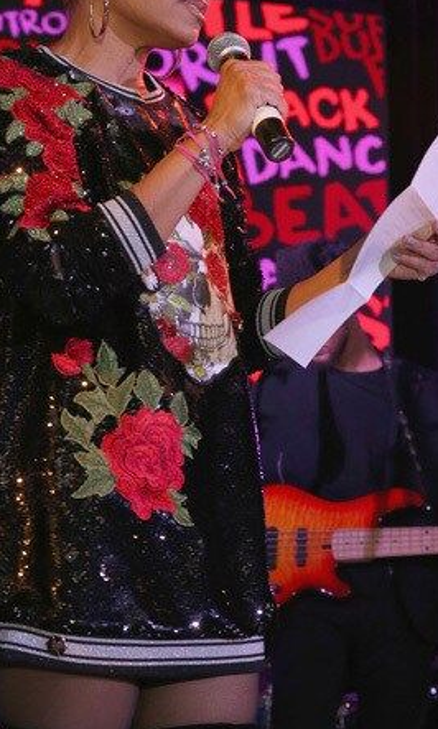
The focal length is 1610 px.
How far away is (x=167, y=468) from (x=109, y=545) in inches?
4.3

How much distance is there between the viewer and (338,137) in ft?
21.6

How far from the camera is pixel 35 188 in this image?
179 centimetres

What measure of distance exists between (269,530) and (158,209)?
272 cm

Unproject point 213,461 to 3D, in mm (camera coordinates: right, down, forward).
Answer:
(-7, 112, 1851)

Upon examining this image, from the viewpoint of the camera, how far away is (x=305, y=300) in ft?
6.80

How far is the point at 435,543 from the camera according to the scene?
4426mm

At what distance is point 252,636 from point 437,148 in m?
0.61

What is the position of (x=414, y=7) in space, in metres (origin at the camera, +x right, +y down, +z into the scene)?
(0.86, -1.58, 7.12)

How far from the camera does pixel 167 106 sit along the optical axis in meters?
2.02

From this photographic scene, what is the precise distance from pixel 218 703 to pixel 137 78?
0.78 m

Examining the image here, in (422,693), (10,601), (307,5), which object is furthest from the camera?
(307,5)

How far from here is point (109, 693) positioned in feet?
5.68

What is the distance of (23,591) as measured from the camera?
174 centimetres

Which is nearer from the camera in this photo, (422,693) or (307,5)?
(422,693)

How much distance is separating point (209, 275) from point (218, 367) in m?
0.12

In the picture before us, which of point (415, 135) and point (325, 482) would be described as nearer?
point (325, 482)

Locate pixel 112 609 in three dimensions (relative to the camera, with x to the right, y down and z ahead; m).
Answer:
(-0.11, 0.26, 1.73)

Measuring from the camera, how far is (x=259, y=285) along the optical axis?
217 cm

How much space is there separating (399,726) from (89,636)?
273 cm

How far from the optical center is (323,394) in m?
4.55

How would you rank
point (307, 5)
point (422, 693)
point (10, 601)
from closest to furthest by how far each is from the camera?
point (10, 601), point (422, 693), point (307, 5)

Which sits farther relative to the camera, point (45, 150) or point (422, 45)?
point (422, 45)
